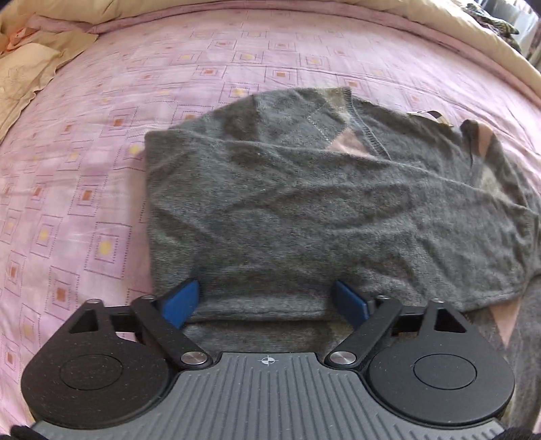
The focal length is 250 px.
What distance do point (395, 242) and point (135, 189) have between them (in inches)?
7.41

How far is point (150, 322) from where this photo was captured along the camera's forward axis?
7.7cm

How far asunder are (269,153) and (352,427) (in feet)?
0.518

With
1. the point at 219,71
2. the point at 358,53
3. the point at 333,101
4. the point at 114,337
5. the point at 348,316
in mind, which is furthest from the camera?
the point at 358,53

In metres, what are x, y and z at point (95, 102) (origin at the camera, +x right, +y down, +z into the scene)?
(-0.208, -0.149, 0.226)

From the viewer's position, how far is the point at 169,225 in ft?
0.477

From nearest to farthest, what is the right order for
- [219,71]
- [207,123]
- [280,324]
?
[280,324], [207,123], [219,71]

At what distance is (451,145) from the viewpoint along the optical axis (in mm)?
193

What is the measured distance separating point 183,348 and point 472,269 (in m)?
0.190

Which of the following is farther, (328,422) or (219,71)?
(219,71)

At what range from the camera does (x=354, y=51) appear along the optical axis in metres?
0.278

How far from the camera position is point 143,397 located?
43mm

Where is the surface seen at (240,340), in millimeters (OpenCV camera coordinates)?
(-15, 64, 130)

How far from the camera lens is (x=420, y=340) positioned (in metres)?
0.062

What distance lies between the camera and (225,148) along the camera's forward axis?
169 mm

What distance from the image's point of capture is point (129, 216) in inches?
6.46

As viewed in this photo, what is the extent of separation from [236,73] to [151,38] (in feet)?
0.734

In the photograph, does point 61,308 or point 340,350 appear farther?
point 61,308

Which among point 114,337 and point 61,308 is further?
point 61,308

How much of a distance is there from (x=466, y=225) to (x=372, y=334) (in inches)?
5.84

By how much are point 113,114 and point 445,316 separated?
12.23 inches

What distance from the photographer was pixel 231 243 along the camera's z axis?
0.465 ft

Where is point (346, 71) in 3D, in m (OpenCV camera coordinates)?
(0.095, -0.185, 0.250)
